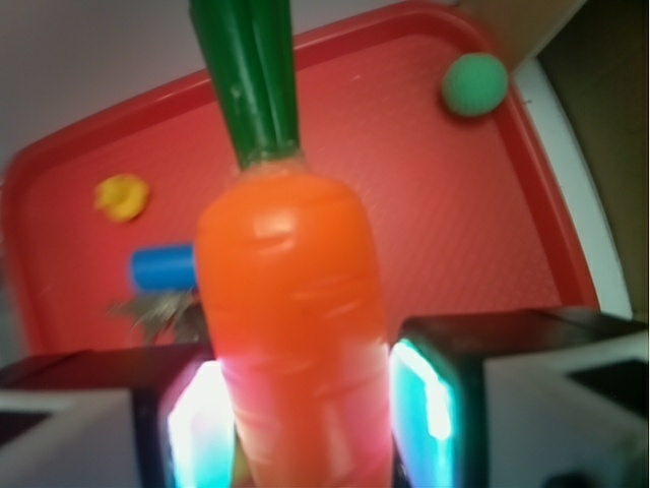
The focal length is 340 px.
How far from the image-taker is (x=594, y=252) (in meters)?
0.244

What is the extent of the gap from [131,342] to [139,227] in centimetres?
9.3

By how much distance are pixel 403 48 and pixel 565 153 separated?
0.156 m

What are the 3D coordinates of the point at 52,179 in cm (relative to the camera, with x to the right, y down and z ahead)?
(-22.2, -6.0, 27.6)

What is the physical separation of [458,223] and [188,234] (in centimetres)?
20.9

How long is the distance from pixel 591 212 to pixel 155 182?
34.8 cm

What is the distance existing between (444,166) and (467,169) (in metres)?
0.019

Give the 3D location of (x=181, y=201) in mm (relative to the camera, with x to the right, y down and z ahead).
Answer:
(-101, -37, 264)

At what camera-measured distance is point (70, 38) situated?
11.39 inches

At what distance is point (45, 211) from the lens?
27.4cm

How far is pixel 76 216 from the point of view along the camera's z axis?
272mm

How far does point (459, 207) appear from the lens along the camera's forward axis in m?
0.253

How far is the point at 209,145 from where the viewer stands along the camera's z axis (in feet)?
0.873

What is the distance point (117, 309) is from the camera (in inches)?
10.48

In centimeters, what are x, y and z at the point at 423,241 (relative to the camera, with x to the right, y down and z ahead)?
(8.6, -0.6, 25.1)

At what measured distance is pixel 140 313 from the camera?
26.3 centimetres

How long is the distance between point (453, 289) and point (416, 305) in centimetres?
2.9

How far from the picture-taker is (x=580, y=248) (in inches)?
9.19
